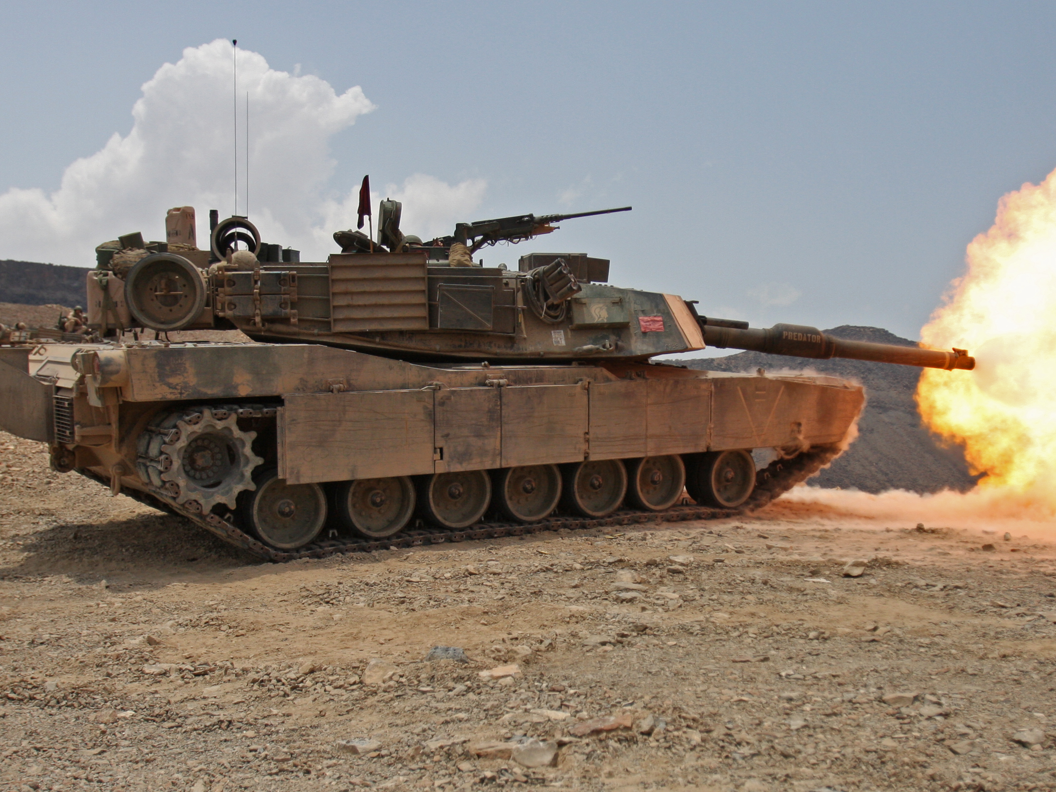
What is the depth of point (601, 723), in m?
5.406
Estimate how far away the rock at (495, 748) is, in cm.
505.5
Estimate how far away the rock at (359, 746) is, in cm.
518.0
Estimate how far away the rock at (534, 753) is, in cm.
501.2
